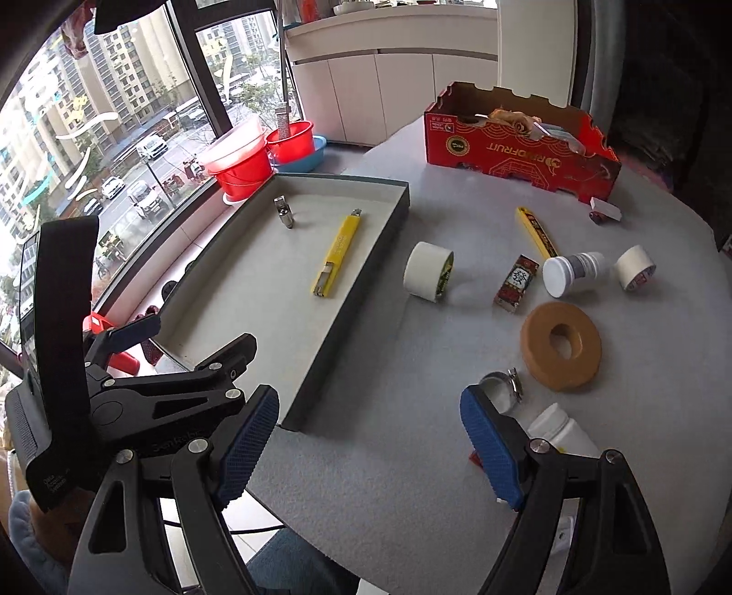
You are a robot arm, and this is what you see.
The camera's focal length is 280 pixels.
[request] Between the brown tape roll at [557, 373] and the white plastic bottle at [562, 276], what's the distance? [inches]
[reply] ~3.5 in
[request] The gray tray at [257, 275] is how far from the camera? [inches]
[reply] ~11.9 in
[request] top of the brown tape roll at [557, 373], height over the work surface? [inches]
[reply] ~0.7 in
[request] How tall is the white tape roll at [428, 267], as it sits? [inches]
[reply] ~1.9 in
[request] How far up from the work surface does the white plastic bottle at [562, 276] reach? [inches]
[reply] ~1.6 in
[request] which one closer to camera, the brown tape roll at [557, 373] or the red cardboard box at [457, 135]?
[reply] The brown tape roll
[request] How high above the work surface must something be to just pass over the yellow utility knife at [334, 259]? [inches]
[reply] ~0.6 in
